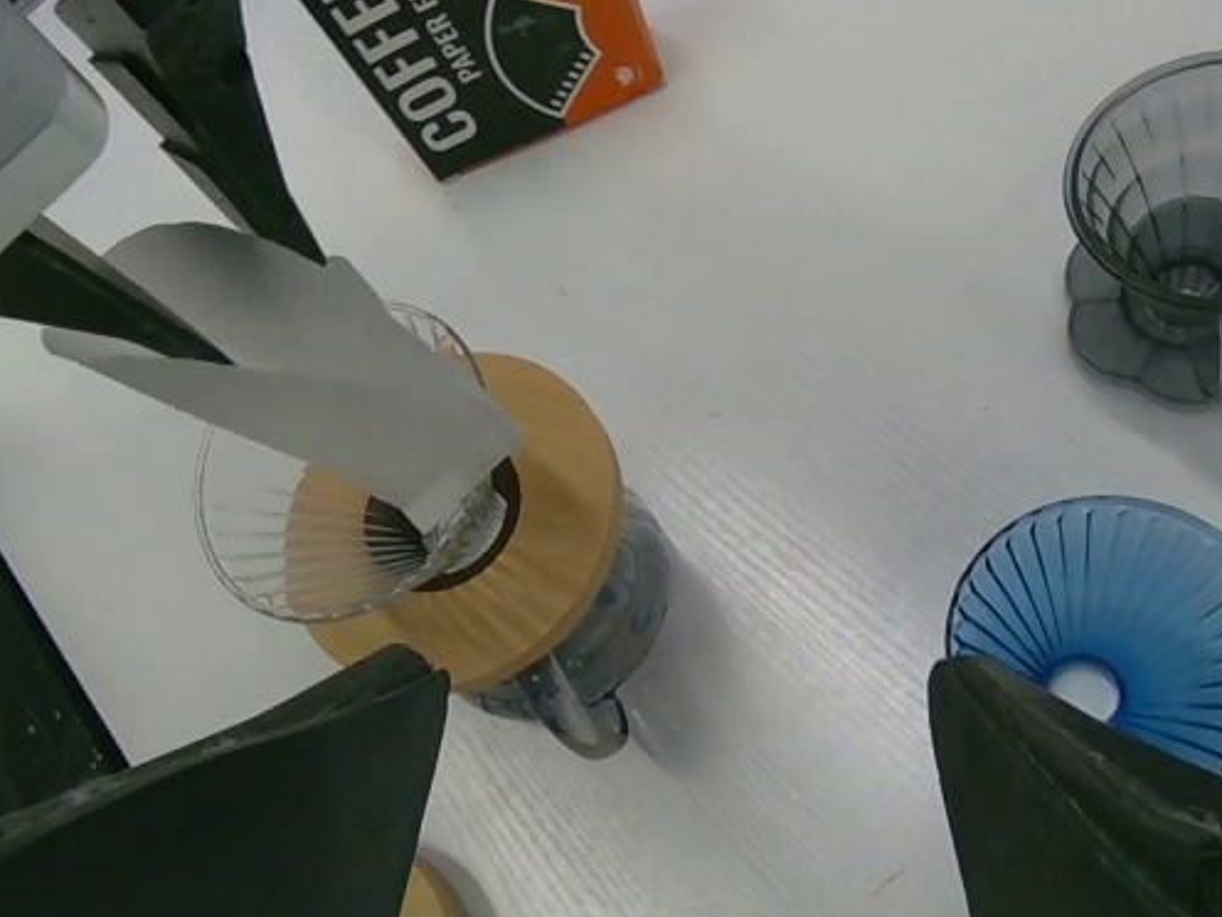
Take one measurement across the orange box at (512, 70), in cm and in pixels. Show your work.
Real size ≈ 14.9 cm
Opposite edges: (353, 70), (661, 70)
Size in pixels = 661 - 353 = 308 px
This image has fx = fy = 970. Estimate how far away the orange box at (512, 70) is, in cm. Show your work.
Depth = focal length × real size / size in pixels = 970 × 14.9 / 308 = 46.9 cm
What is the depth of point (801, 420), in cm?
41.9
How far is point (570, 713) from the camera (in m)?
0.321
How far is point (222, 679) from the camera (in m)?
0.448
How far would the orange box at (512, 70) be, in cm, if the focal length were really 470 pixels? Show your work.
Depth = focal length × real size / size in pixels = 470 × 14.9 / 308 = 22.7 cm
